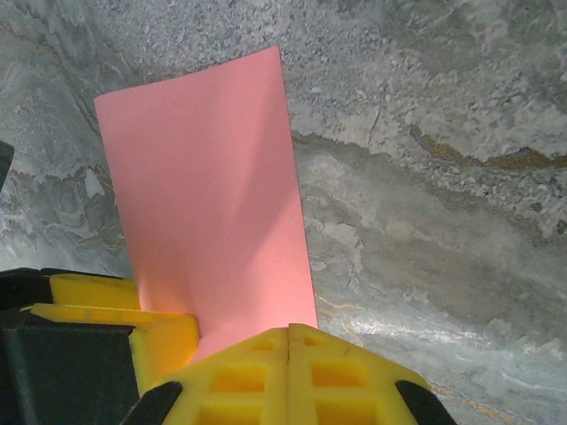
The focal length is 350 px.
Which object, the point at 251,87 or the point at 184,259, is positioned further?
the point at 184,259

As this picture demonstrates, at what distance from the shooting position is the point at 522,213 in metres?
0.084

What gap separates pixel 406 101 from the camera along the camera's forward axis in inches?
3.72

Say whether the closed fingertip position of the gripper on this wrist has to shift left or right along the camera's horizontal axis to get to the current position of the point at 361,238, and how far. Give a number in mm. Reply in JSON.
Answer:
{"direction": "right", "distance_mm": 24}

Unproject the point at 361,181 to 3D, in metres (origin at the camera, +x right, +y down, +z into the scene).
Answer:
(0.024, -0.010, 0.107)

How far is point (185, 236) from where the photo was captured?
6.38 inches

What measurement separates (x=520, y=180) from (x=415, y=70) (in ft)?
0.126

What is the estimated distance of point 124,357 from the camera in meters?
0.118

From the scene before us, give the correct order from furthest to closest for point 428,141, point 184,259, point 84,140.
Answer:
point 84,140, point 184,259, point 428,141

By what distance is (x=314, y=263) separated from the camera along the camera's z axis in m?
0.125

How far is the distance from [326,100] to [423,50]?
31mm

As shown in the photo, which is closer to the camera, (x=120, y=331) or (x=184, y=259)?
(x=120, y=331)

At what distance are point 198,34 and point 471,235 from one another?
0.393 feet

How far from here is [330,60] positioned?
0.342ft

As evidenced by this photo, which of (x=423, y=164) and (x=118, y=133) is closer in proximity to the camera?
(x=423, y=164)

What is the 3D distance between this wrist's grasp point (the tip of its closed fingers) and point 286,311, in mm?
44

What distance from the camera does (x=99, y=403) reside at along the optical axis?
0.115 m

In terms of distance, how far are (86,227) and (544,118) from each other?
0.242m

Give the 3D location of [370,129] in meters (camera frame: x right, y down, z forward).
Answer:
(0.025, -0.025, 0.102)

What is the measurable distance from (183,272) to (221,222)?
0.038m

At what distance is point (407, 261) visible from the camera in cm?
10.4

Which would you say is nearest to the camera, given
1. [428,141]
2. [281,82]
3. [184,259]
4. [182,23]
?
[428,141]

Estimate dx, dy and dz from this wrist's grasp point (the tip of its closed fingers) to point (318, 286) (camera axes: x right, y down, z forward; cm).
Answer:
(1.1, -0.9, 3.3)

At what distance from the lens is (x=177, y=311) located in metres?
0.171

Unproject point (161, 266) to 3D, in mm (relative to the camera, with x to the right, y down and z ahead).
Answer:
(-63, 28, 176)

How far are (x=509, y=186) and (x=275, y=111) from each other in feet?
0.245

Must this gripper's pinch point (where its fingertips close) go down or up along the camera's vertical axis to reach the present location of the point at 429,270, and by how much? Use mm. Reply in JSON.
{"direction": "up", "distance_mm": 19}
